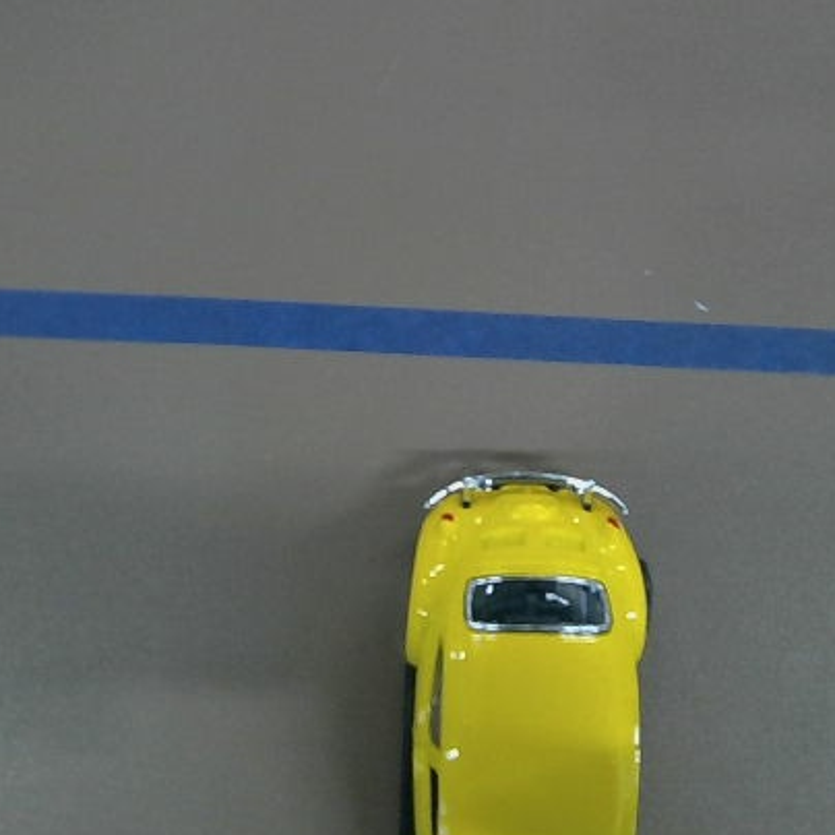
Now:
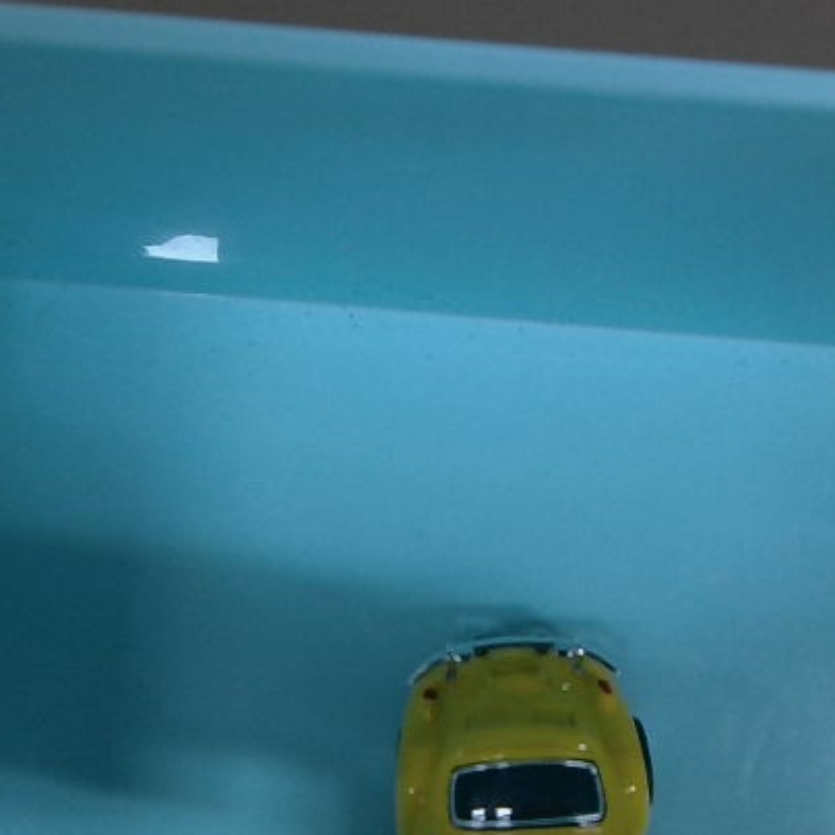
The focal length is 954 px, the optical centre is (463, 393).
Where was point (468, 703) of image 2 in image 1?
moved
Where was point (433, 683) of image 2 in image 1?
moved
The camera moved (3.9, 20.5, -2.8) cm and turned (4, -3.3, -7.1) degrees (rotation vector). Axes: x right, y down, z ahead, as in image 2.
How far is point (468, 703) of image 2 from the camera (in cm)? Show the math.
Same point in image 1: it moved, so can't triangulate
Estimated depth ~ 16.4 cm
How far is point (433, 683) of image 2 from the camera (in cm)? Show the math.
Same point in image 1: it moved, so can't triangulate
Estimated depth ~ 17.5 cm
